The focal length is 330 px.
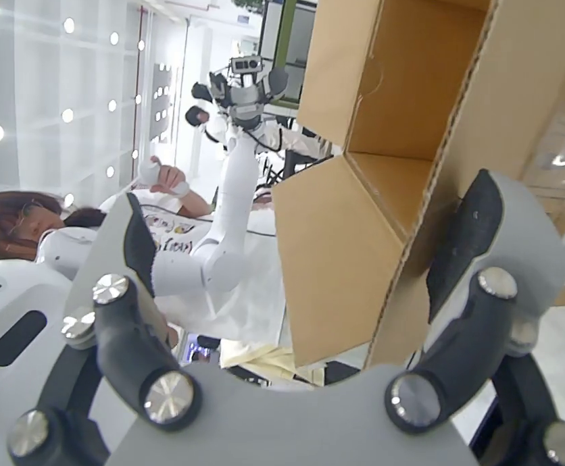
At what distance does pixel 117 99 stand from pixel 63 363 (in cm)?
746.1

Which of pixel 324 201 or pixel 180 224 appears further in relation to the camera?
pixel 180 224

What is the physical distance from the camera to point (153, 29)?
20.427ft

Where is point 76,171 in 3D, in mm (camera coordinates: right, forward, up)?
(-3641, 5672, 1056)

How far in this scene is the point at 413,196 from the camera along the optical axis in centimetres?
37.1

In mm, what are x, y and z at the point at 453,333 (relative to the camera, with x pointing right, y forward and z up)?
(35, 68, -21)

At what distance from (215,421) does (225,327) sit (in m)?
0.87

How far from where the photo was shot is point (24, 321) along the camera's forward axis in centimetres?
34.9

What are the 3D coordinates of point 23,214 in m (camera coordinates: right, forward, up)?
(-0.598, 0.758, 0.041)

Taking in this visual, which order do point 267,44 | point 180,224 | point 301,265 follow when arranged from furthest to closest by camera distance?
point 267,44, point 180,224, point 301,265

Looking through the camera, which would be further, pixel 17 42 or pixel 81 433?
pixel 17 42

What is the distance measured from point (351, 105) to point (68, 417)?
1.472 ft

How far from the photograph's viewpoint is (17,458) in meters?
0.06

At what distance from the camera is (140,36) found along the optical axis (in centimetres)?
632.1

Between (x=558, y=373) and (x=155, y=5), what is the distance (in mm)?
7869

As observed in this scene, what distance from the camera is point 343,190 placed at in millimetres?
405

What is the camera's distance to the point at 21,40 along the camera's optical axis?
158.18 inches

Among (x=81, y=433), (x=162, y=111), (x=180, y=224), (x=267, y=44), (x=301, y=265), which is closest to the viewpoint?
(x=81, y=433)

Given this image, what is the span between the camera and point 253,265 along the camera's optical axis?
0.90 m

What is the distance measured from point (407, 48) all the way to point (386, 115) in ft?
0.31

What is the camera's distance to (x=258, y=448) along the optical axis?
0.06 meters

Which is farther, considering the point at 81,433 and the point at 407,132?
the point at 407,132

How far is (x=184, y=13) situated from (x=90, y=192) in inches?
157.78
